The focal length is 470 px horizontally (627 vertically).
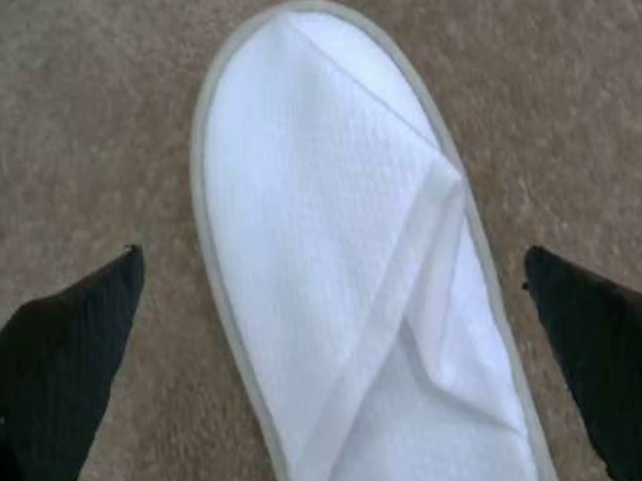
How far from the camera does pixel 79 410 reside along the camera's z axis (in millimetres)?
87

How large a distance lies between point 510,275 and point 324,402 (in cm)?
9.1

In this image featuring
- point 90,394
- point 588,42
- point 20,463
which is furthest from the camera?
point 588,42

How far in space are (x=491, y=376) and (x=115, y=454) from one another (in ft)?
0.53

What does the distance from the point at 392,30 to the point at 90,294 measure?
20.1cm

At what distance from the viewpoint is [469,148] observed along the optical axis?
227 mm

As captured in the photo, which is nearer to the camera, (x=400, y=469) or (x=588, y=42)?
(x=400, y=469)

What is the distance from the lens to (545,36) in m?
0.24

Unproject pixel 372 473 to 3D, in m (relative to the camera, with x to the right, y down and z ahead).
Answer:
(0.020, 0.068, 0.181)

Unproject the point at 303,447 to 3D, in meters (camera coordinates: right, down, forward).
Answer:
(-0.007, 0.064, 0.188)

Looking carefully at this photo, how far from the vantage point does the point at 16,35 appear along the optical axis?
27.6 centimetres

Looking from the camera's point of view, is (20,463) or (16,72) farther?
(16,72)

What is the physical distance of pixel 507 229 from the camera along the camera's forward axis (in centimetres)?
21.3

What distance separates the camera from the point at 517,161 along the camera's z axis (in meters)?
0.23

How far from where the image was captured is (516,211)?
0.22 metres

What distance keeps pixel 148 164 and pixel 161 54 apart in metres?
0.05

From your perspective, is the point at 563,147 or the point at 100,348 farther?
the point at 563,147

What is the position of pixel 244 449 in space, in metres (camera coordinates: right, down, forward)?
(-0.033, 0.068, 0.199)

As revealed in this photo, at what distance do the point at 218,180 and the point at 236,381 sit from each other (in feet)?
0.23

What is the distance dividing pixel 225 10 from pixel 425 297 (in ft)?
0.55

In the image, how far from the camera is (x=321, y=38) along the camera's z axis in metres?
0.23

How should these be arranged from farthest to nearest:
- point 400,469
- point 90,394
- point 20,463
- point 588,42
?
point 588,42 > point 400,469 > point 90,394 > point 20,463

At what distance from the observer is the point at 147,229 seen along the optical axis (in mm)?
231
